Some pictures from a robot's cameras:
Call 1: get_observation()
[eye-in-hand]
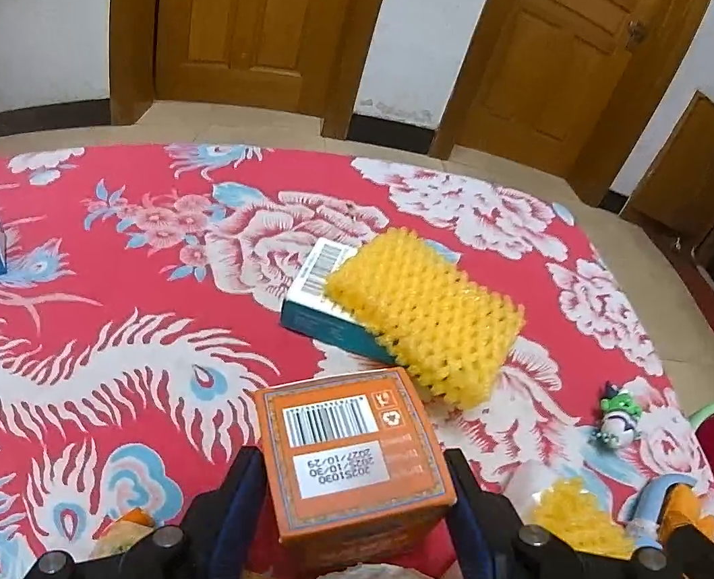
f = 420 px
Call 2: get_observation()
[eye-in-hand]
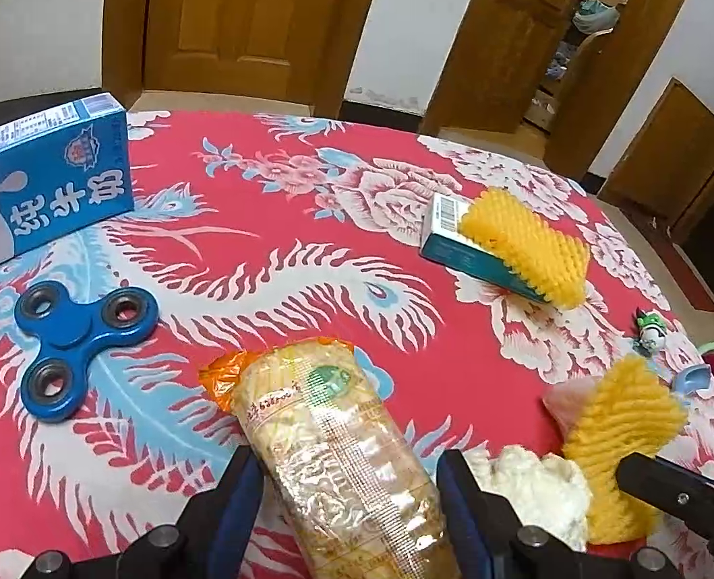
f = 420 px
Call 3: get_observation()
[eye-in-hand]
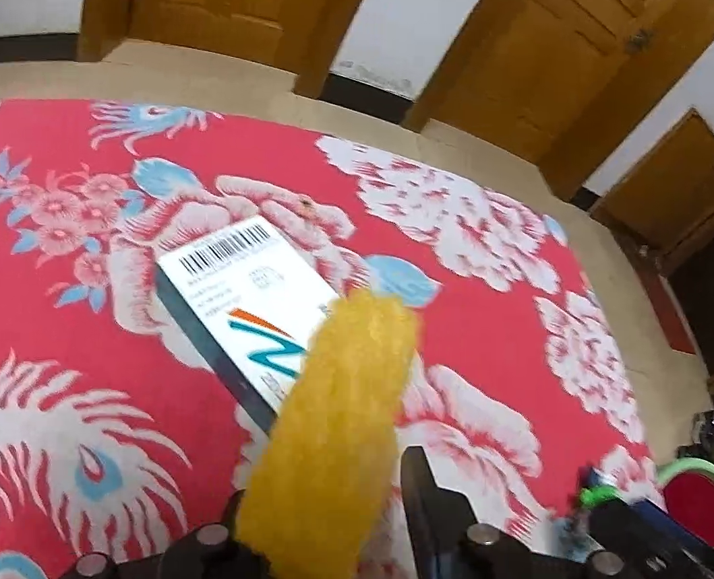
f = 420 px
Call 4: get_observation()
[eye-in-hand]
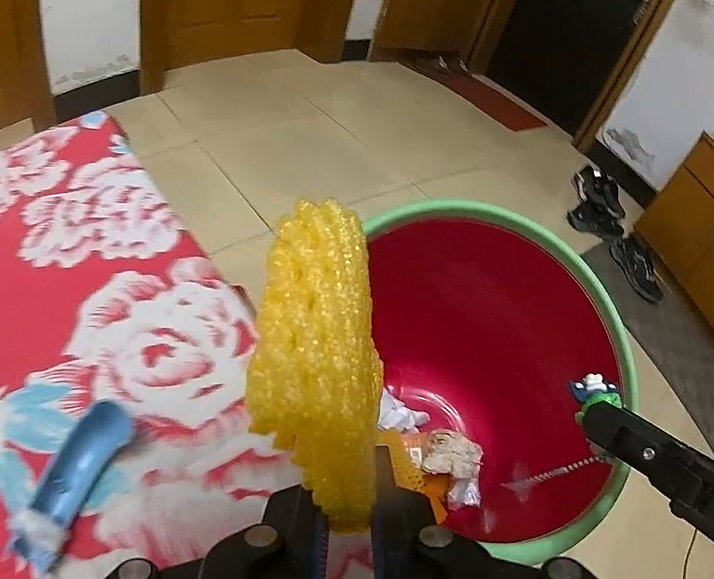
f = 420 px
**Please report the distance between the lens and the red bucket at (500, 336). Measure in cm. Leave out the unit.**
37.7

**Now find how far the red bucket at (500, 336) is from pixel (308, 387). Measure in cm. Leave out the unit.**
33.5

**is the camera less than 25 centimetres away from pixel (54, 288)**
yes

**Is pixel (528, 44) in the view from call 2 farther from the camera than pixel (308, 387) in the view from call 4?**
yes

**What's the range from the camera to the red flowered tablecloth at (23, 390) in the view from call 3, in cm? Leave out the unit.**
10.3

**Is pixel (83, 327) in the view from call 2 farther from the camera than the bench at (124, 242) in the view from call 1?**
no

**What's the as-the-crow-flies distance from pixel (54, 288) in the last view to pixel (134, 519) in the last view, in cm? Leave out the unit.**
12.4

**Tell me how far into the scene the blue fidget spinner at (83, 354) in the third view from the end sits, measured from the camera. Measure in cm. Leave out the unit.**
13.8

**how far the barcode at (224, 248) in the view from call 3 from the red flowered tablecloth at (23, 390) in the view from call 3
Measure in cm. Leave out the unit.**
9.0

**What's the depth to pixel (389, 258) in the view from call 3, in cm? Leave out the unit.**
20.9

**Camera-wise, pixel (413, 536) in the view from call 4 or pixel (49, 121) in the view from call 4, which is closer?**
pixel (413, 536) in the view from call 4

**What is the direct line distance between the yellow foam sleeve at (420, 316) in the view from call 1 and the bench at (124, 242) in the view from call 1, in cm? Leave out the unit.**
16.8

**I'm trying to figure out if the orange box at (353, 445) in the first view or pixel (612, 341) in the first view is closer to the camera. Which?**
orange box at (353, 445) in the first view

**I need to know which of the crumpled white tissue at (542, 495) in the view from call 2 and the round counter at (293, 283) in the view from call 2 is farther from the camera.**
round counter

